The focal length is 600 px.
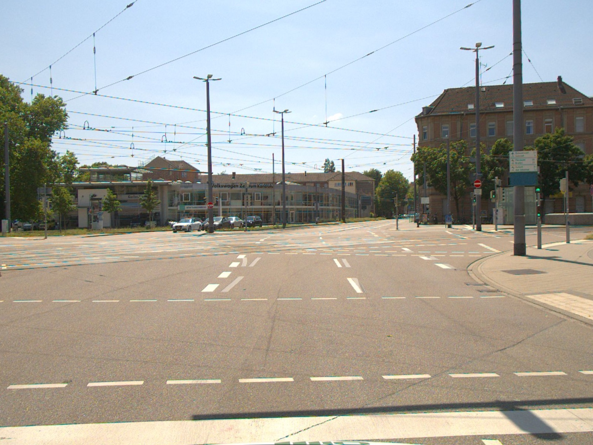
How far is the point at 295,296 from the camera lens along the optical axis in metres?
12.1

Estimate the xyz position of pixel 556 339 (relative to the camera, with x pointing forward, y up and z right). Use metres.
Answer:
(7.78, -1.44, 3.37)

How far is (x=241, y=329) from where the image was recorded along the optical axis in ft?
27.4

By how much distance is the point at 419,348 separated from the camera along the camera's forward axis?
285 inches

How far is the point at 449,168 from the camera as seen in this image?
261ft

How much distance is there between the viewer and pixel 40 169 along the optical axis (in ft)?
237

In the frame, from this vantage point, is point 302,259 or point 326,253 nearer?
point 302,259

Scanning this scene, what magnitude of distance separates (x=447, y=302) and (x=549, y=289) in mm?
3146

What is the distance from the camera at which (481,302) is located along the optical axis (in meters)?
11.3

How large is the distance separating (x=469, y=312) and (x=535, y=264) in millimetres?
9135

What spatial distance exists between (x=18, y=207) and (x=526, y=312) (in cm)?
7773

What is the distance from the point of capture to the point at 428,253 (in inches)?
949

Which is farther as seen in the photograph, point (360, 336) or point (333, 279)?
point (333, 279)

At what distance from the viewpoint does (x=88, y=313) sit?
9.69 metres

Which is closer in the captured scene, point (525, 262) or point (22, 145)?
point (525, 262)

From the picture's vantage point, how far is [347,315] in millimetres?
9644

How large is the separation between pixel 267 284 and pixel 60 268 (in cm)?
727

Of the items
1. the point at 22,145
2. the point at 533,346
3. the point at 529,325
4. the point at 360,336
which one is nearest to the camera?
the point at 533,346

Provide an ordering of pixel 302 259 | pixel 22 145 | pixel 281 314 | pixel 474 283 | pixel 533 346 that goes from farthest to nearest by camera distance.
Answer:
pixel 22 145 > pixel 302 259 > pixel 474 283 > pixel 281 314 > pixel 533 346

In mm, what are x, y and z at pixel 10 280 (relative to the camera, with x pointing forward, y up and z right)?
(14538, -1356, -6978)

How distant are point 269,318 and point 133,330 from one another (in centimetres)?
209

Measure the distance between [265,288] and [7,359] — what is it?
7.33 m

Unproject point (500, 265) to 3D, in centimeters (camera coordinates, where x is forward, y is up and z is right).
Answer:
(1848, -126, 627)
